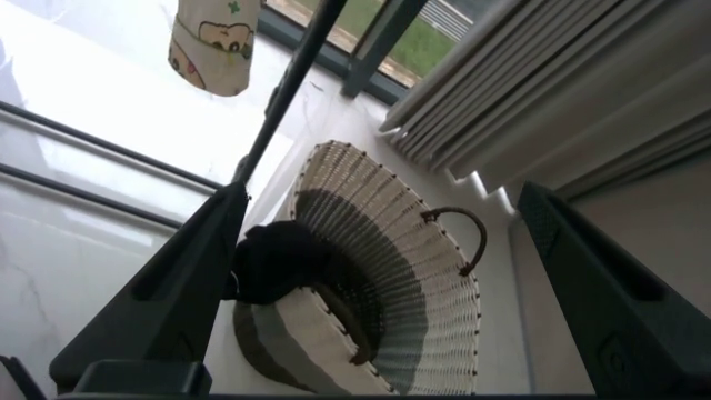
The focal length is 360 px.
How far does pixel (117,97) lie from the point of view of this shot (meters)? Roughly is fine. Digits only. 0.88
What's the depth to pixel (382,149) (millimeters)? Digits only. 1298
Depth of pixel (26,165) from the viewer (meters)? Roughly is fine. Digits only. 0.76
